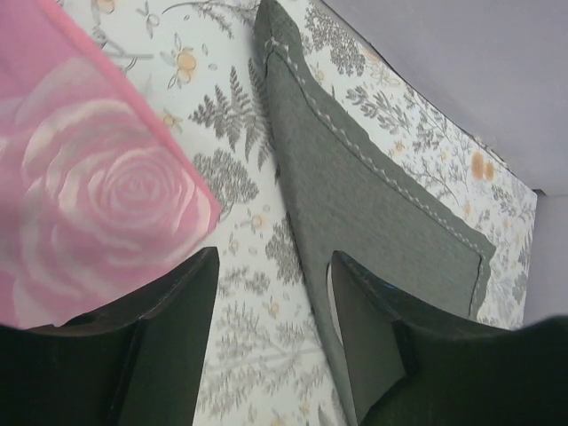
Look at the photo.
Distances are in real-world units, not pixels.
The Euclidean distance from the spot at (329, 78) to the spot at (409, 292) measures 9.7 inches.
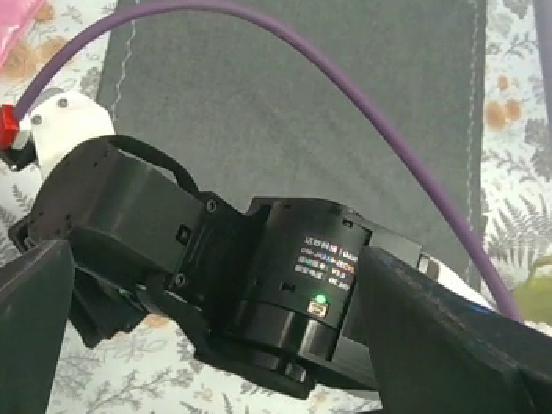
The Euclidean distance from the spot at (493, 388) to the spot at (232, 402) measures 20.9 inches.
